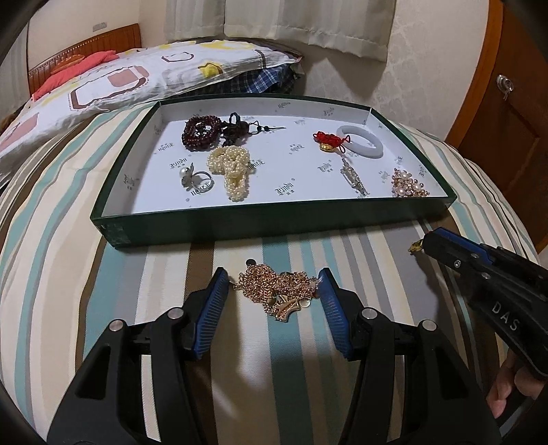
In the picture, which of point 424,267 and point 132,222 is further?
point 424,267

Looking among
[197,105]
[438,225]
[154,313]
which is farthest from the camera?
[197,105]

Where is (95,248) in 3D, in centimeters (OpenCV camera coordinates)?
(-14.0, 2.1, 12.0)

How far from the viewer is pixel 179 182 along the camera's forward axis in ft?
0.564

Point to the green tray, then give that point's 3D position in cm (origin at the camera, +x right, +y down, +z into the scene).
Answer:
[274, 223], at (0.0, 0.1, 13.6)

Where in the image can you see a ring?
[197,180]

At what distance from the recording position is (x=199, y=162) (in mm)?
192

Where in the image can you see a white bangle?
(363, 140)

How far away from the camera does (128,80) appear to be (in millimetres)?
400

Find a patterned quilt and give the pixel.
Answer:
(120, 82)

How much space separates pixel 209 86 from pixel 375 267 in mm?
697

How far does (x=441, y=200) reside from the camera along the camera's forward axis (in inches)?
6.25

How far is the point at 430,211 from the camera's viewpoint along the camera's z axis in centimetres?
17.0

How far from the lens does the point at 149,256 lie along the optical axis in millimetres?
125

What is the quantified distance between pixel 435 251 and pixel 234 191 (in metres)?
0.163

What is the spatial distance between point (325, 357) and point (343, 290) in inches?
1.79

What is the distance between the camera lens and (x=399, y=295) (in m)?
0.129

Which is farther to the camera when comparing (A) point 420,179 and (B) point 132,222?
(A) point 420,179

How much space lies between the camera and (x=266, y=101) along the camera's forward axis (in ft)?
0.851

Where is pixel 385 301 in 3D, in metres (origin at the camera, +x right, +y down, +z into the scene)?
(0.077, 0.056, 0.125)

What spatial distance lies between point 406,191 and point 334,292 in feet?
0.533

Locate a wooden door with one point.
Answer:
(507, 113)

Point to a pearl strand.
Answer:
(233,168)
